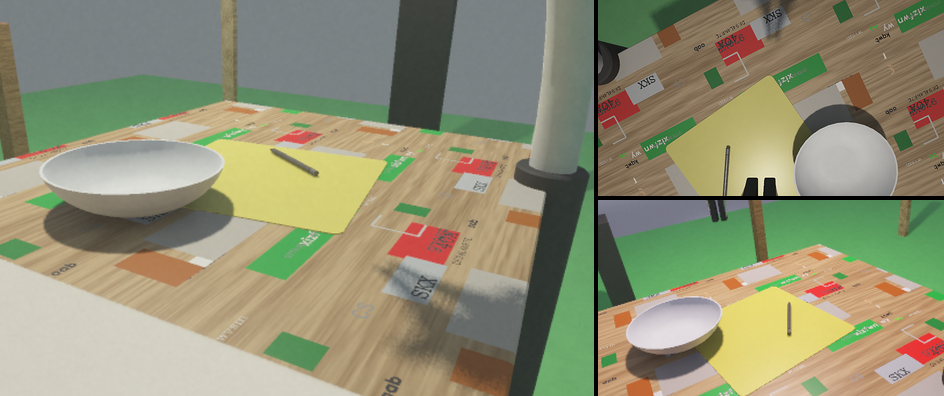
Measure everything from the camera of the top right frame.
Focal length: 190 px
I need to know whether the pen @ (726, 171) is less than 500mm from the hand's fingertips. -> yes
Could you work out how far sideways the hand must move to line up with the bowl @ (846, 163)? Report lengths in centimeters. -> right: 16.0cm
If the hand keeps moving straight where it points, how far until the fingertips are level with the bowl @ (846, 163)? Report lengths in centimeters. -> 24.7cm
